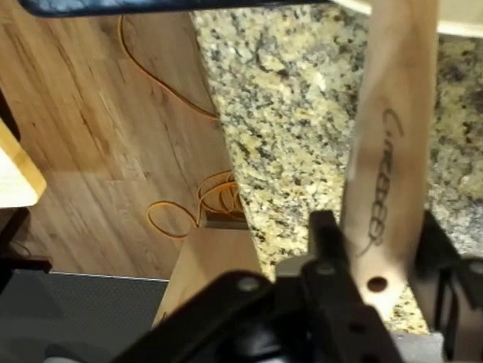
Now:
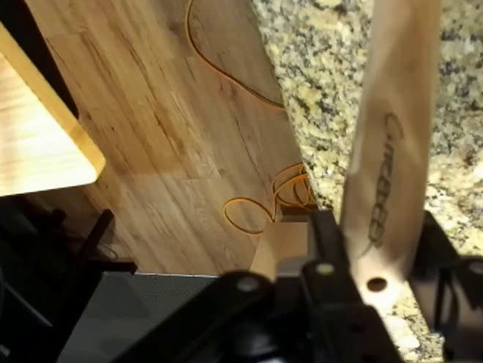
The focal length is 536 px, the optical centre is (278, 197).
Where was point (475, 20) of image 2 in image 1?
hidden
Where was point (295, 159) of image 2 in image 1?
[223, 166]
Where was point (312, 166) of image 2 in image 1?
[248, 201]
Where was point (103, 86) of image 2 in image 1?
[26, 81]
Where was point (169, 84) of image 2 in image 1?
[98, 84]
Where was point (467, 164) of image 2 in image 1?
hidden
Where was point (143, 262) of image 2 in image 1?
[59, 261]
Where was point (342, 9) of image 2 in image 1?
[285, 73]
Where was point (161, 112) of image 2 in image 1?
[87, 111]
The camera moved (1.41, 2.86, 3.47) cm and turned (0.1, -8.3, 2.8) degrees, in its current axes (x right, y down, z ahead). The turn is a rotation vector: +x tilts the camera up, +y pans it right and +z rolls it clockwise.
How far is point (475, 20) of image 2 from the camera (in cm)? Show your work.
Same point in image 1: hidden, so can't triangulate
Depth ≈ 30.4 cm
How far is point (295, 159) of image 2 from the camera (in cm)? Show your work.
Same point in image 1: (223, 166)
Lens distortion: small
With the camera's turn undone = (223, 166) rotated by (-0.1, 8.3, -2.8) degrees = (299, 168)
Shift in y = 168 - 159 = 9 px, too small to triangulate
Depth ≈ 168.0 cm
